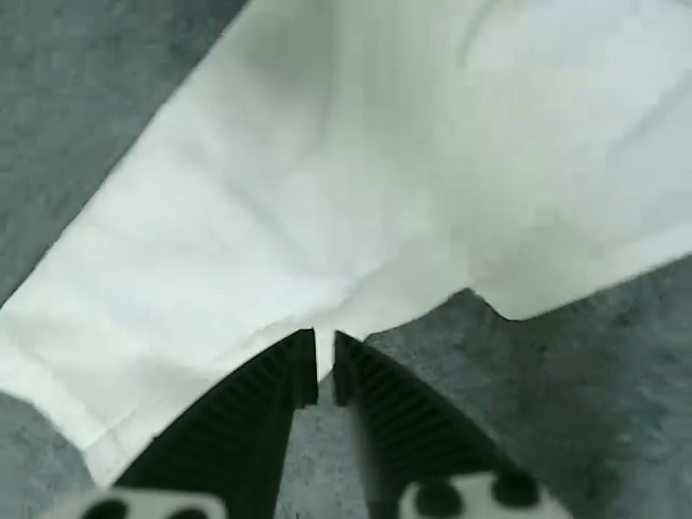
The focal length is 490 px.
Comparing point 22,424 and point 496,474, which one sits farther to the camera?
point 22,424

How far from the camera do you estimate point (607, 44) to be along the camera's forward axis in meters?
0.19

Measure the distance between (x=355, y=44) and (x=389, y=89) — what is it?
0.89 inches

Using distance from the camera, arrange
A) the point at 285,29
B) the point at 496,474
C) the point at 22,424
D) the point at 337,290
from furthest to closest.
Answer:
the point at 22,424
the point at 337,290
the point at 285,29
the point at 496,474

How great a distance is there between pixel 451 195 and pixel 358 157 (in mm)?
44

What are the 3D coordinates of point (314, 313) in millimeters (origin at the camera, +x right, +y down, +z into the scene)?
(-15, 25, 231)

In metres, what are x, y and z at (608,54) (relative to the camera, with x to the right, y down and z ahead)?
(0.104, -0.081, 0.193)

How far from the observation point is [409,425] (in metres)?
0.10

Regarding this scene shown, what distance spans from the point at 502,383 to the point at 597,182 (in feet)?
0.33

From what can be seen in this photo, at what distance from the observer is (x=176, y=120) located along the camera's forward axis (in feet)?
0.70

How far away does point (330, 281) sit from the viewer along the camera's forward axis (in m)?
0.23

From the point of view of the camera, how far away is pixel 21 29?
21.1 cm

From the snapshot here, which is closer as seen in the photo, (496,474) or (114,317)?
(496,474)

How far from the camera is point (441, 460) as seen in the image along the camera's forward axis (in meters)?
0.09

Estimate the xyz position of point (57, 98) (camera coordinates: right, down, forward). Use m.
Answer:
(-0.127, -0.072, 0.217)

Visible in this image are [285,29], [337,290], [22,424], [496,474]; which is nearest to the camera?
[496,474]

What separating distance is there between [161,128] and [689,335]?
9.93 inches

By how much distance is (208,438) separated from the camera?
0.09 metres

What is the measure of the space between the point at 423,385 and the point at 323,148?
0.428 feet

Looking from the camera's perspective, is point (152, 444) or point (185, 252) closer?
point (152, 444)

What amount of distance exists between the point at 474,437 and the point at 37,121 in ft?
0.75

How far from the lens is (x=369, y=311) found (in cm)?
22.9

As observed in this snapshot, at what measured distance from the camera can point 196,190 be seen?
22.1cm
